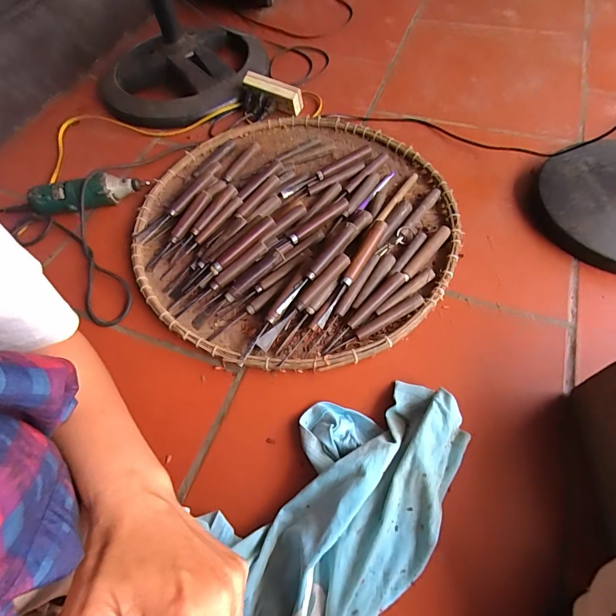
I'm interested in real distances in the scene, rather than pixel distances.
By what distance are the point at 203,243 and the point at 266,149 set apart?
27.0cm

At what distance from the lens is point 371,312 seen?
0.526 meters

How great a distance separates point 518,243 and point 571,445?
1.007 ft

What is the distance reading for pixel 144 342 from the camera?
54.8 cm

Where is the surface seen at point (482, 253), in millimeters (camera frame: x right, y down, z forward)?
(274, -86, 578)

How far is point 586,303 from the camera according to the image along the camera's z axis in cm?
52.5

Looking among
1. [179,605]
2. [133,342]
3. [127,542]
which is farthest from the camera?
[133,342]

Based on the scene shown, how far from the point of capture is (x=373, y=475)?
15.09 inches

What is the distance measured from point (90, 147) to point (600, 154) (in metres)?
1.019

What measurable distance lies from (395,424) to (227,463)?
208mm

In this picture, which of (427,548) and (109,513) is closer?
(109,513)

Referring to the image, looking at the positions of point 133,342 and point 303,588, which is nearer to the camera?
point 303,588

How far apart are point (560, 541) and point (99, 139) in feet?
3.534

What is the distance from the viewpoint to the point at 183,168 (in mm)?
727

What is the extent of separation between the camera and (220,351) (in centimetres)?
50.3

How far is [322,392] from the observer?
48.3cm

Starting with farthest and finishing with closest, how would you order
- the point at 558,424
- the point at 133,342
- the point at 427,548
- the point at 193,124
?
the point at 193,124 → the point at 133,342 → the point at 558,424 → the point at 427,548

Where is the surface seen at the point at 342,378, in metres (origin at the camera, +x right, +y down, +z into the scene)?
(0.047, 0.095, 0.496)

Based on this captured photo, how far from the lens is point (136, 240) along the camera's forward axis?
61.3cm

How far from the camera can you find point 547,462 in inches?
17.28

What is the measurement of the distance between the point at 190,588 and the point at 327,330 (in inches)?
14.68

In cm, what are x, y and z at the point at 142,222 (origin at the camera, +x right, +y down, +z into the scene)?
(-28.6, -14.8, 63.7)

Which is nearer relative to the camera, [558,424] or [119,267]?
[558,424]
